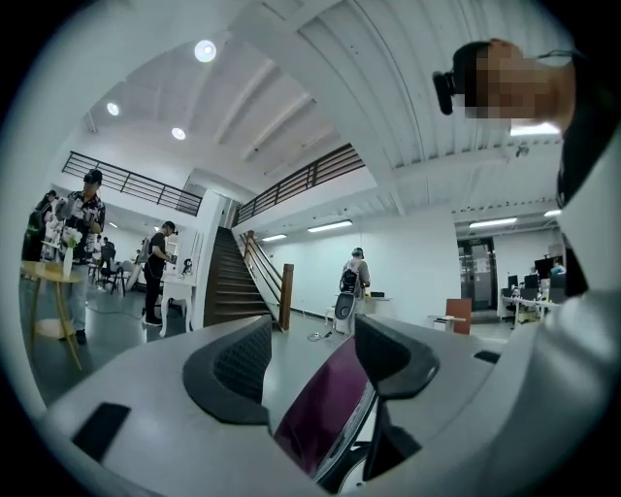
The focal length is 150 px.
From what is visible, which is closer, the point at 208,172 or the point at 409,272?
the point at 409,272

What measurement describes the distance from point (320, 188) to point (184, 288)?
8.986 feet

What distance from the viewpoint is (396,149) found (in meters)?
1.506

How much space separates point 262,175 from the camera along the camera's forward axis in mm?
6757

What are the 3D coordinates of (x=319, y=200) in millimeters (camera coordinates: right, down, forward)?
(104, -857, 2631)

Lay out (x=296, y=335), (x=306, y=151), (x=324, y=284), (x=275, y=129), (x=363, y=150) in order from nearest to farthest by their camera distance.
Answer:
(x=363, y=150), (x=296, y=335), (x=324, y=284), (x=275, y=129), (x=306, y=151)

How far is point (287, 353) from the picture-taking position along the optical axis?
1669 mm

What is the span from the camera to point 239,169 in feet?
19.516

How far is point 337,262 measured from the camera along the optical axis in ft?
11.768

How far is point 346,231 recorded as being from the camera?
3.609 m

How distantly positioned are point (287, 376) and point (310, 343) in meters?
0.890

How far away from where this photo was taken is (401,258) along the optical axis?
2.671 metres

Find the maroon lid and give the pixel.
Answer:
(324,409)

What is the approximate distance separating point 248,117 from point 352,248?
593.4 cm

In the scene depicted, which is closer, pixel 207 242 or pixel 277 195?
pixel 207 242

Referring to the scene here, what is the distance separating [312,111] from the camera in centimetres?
388.1

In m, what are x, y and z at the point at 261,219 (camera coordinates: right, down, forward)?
(-1.463, -0.750, 3.907)

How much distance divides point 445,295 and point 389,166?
7.791 ft
